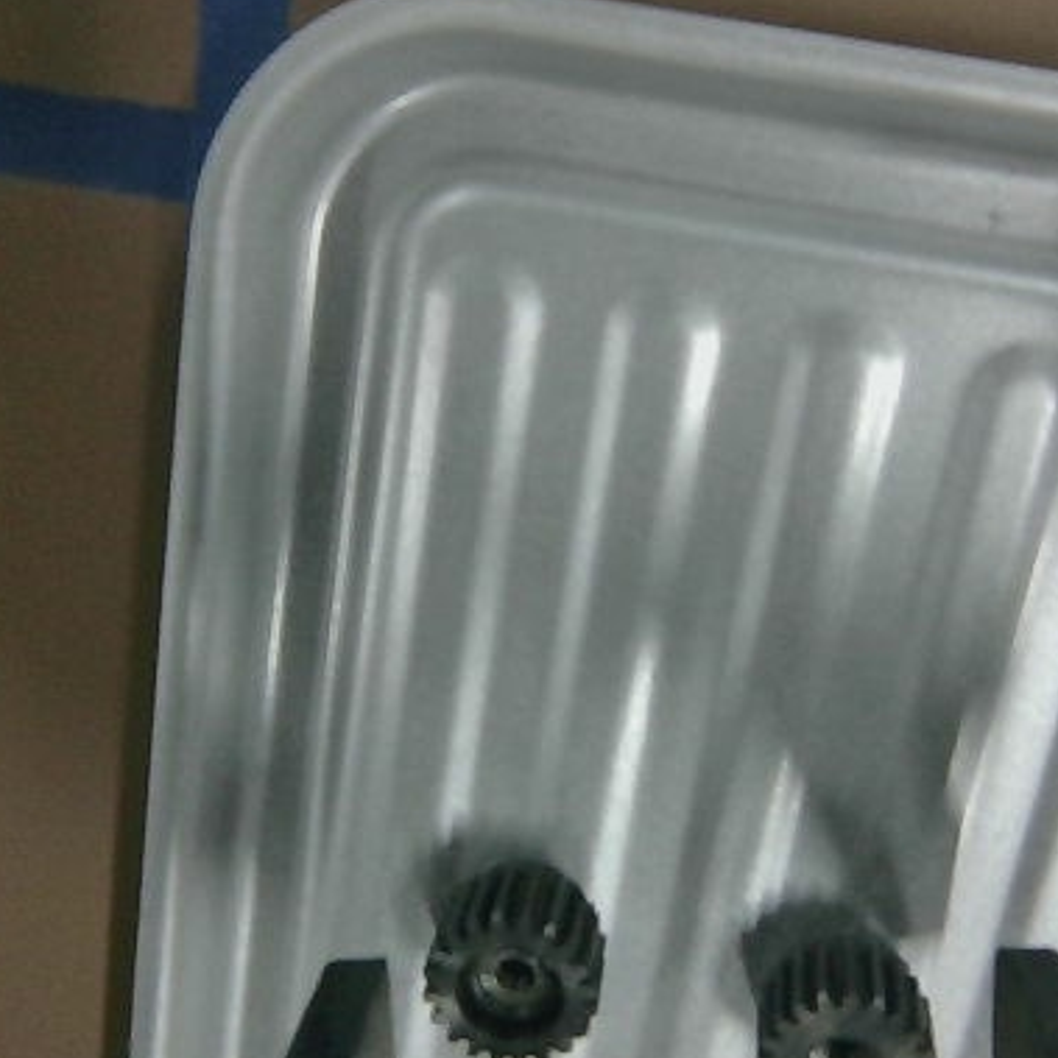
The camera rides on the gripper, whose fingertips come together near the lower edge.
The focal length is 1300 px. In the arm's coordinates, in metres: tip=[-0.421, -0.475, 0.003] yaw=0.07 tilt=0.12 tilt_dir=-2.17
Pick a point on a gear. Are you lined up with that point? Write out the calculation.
Gear: pixel (515, 967)
Spot straight below the gripper: (687, 983)
Gap right in the picture: about -0.021 m
Gap up in the picture: about 0.005 m
Picture right, in the arm's axes = (cos(yaw), sin(yaw)) = (cos(0.07), sin(0.07)) = (0.998, 0.070)
Picture up, in the arm's axes = (-sin(yaw), cos(yaw)) = (-0.070, 0.998)
Move = gap right * picture right + gap up * picture up = -0.021 * (0.998, 0.070) + 0.005 * (-0.070, 0.998) = (-0.021, 0.004) m
Target = tip + move = (-0.421, -0.475) + (-0.021, 0.004) = (-0.442, -0.471) m
Length of the move = sqrt((-0.021)^2 + 0.004^2) = 0.021 m
Lined up (within 0.02 m)? 0.021 >= 0.02, so no
